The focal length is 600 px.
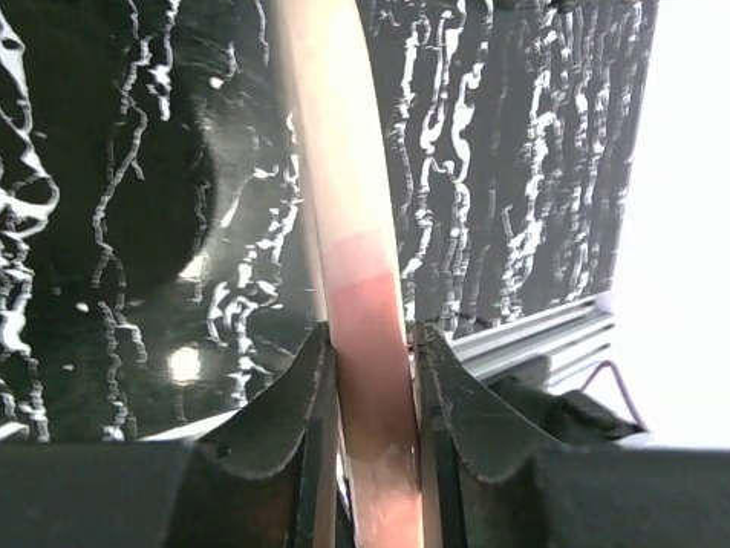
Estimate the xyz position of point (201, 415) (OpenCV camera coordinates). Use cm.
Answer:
(-9.7, 8.4, 36.3)

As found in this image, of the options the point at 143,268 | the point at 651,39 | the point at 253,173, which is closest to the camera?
the point at 143,268

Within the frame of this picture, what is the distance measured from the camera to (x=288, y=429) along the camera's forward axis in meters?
0.081

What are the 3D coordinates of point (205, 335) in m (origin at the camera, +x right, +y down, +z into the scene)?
(-0.092, 0.036, 0.351)

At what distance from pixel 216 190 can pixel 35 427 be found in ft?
0.482

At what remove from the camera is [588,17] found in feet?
1.954

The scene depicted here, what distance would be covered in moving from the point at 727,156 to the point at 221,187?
2.155ft

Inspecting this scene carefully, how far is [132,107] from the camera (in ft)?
0.949

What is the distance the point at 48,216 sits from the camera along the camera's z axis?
27.4cm

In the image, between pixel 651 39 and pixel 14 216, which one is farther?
pixel 651 39

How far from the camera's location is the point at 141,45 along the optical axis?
28.5cm

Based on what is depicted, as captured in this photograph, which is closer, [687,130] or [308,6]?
[308,6]

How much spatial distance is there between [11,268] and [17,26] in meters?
0.103

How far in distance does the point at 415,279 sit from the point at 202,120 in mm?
227

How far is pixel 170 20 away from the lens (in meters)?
0.292

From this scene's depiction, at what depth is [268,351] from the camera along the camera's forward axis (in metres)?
0.389

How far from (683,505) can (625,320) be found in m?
0.875

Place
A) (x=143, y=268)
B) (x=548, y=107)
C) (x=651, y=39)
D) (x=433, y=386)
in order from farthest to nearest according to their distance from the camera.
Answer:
1. (x=651, y=39)
2. (x=548, y=107)
3. (x=143, y=268)
4. (x=433, y=386)

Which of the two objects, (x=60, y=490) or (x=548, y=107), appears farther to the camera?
(x=548, y=107)

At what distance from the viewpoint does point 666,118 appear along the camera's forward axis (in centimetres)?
75.0

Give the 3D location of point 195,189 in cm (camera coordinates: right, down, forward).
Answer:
(-9.1, -4.6, 32.4)

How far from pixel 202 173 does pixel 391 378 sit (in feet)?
0.748

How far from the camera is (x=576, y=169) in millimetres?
654
